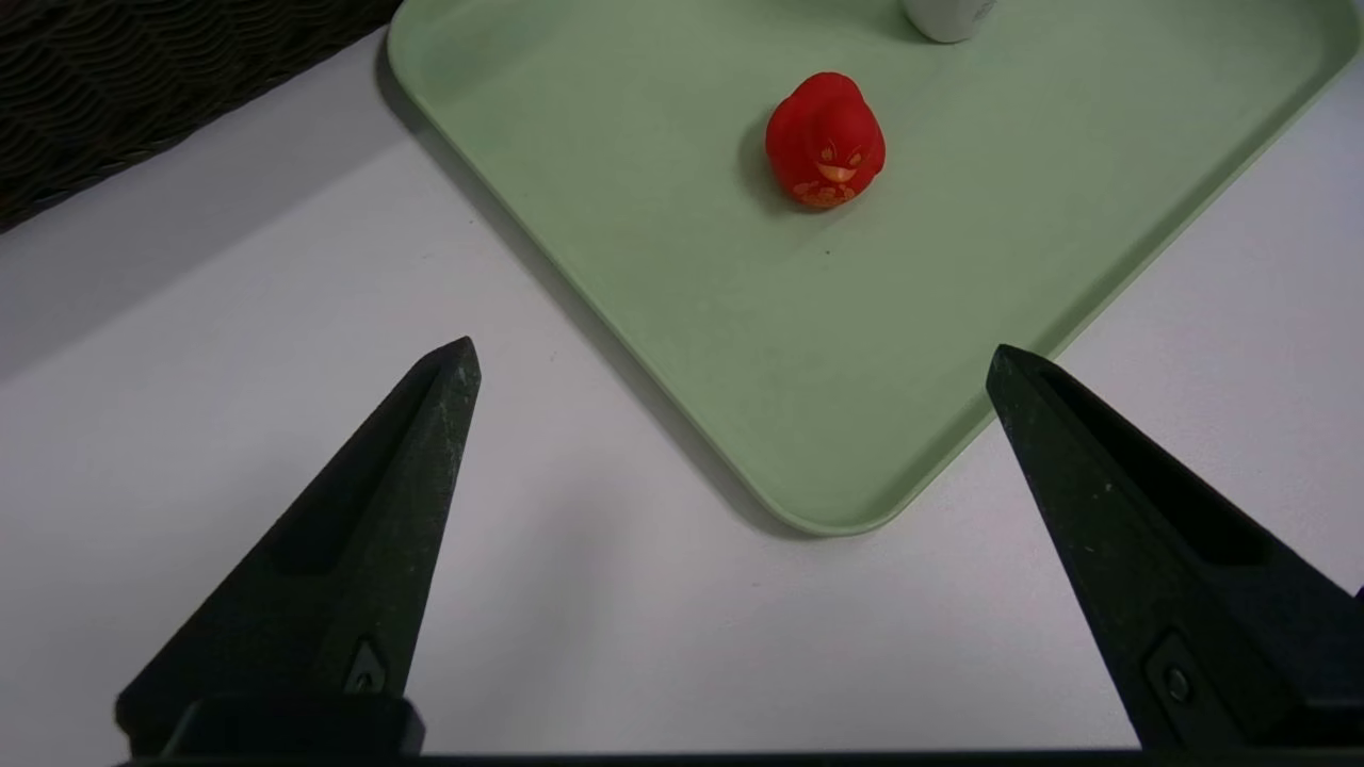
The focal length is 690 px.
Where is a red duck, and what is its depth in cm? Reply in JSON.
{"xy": [826, 145], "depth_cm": 24.2}
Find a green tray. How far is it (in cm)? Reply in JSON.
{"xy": [812, 323], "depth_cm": 26.0}
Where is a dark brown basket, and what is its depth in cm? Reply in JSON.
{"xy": [125, 70], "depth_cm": 20.9}
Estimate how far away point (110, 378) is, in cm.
23.0
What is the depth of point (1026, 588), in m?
0.242
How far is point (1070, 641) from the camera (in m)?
0.239
